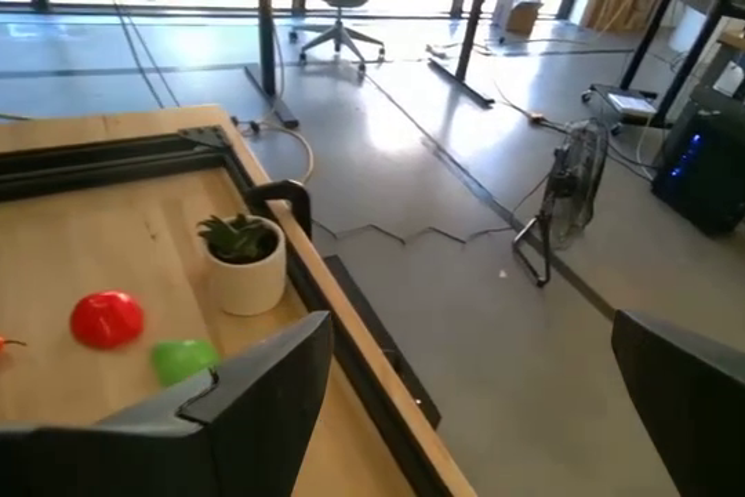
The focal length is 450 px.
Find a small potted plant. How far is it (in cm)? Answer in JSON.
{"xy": [244, 242], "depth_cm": 43.3}
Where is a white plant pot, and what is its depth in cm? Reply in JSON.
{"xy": [247, 285], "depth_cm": 43.3}
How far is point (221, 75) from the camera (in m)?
2.637
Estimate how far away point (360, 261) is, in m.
1.763
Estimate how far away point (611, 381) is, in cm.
157.3
